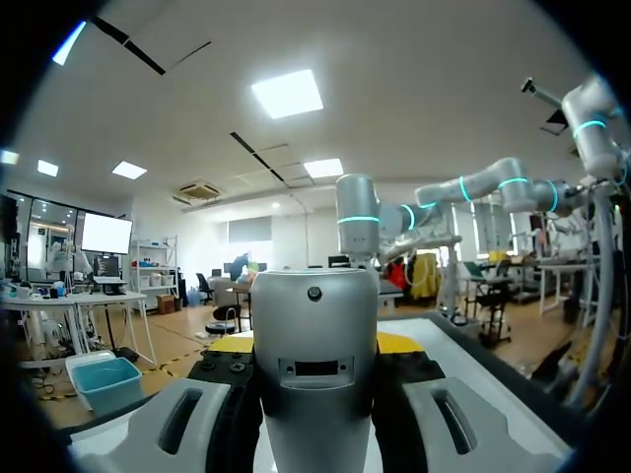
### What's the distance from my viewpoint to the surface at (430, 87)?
1438 millimeters

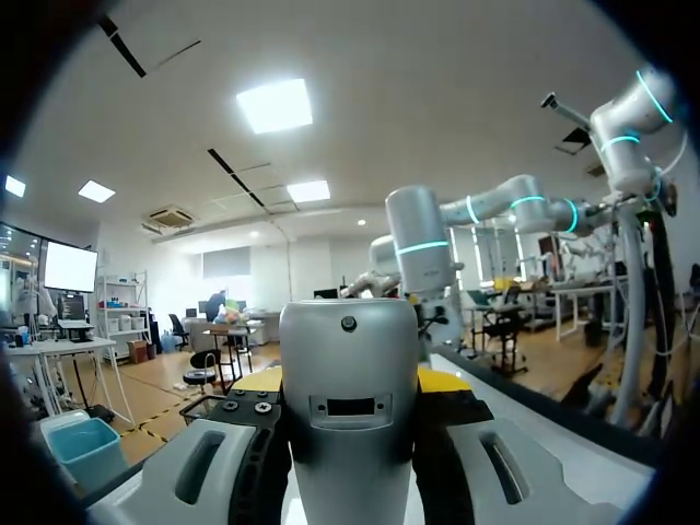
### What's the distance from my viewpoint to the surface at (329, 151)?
2428 millimeters

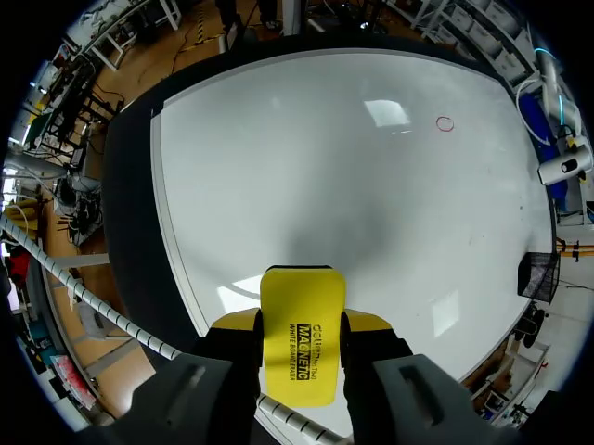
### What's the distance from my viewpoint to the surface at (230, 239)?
177 millimeters

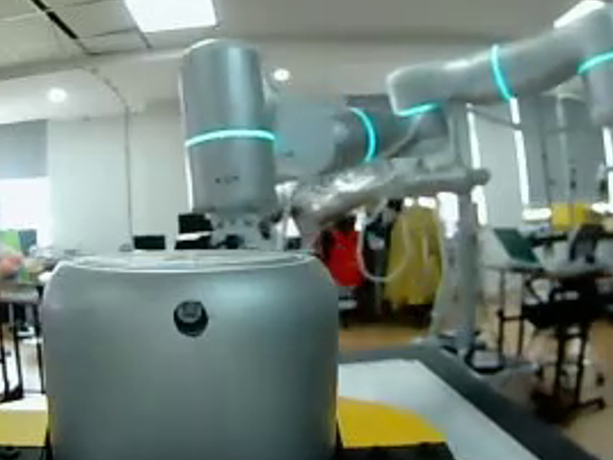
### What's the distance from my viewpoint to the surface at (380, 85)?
5194 millimeters

